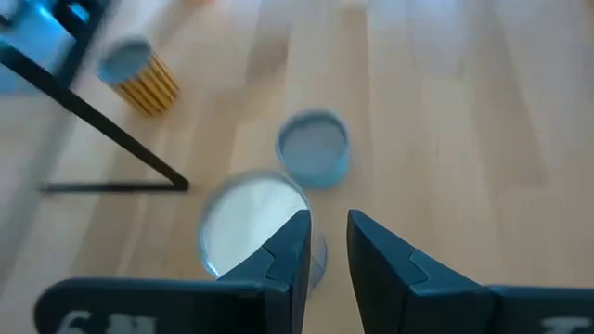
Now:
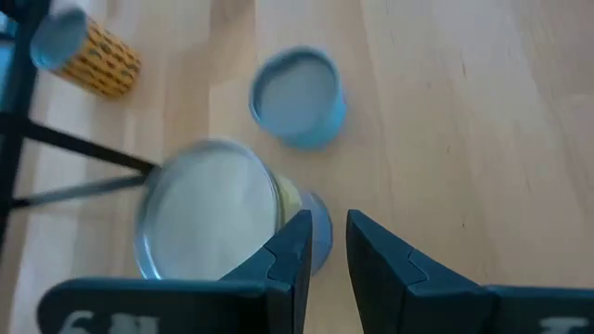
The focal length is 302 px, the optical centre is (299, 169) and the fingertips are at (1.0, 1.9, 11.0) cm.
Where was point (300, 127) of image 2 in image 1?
[314, 171]
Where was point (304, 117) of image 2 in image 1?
[318, 163]
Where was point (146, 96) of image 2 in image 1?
[179, 118]
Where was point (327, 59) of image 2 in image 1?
[341, 123]
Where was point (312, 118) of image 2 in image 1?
[324, 165]
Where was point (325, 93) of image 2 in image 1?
[336, 148]
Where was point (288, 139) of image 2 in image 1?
[303, 178]
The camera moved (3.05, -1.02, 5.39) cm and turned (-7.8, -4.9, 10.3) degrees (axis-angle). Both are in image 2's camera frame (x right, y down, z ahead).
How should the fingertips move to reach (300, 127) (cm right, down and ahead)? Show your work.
Same point in image 1: (314, 171)
Lens distortion: small
Without the rotation = (314, 171) rotated by (7.8, 4.9, -10.3) degrees = (337, 125)
Shift in x = 337 - 300 = 37 px
Pixels from centre = 337 - 299 = 38 px
Depth = (focal length · move right - pixels from centre · move ahead) / shift = (302 · 3.05 - 38 · 5.39) / 37 = (921.1 - 204.82) / 37 = 716.28 / 37 = 19.4 cm
Right of the camera = (x - centre x) · depth / focal length = (300 - 299) · 19.4 / 302 = 0.1 cm
Down from the camera = (y - centre y) · depth / focal length = (127 - 169) · 19.4 / 302 = -2.7 cm
From the fingertips = (right, down, depth) - fingertips = (0.1, -2.7, 19.4) - (1.0, 1.9, 11.0) = (-0.9, -4.6, 8.4) cm
Between the fingers? no
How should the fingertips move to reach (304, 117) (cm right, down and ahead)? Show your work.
Same point in image 1: (318, 163)
Lens distortion: small
Without the rotation = (318, 163) rotated by (7.8, 4.9, -10.3) degrees = (339, 116)
Shift in x = 339 - 304 = 35 px
Pixels from centre = 339 - 299 = 40 px
Depth = (focal length · move right - pixels from centre · move ahead) / shift = (302 · 3.05 - 40 · 5.39) / 35 = (921.1 - 215.6) / 35 = 705.5 / 35 = 20.2 cm
Right of the camera = (x - centre x) · depth / focal length = (304 - 299) · 20.2 / 302 = 0.3 cm
Down from the camera = (y - centre y) · depth / focal length = (117 - 169) · 20.2 / 302 = -3.5 cm
From the fingertips = (right, down, depth) - fingertips = (0.3, -3.5, 20.2) - (1.0, 1.9, 11.0) = (-0.7, -5.4, 9.2) cm
Between the fingers? no
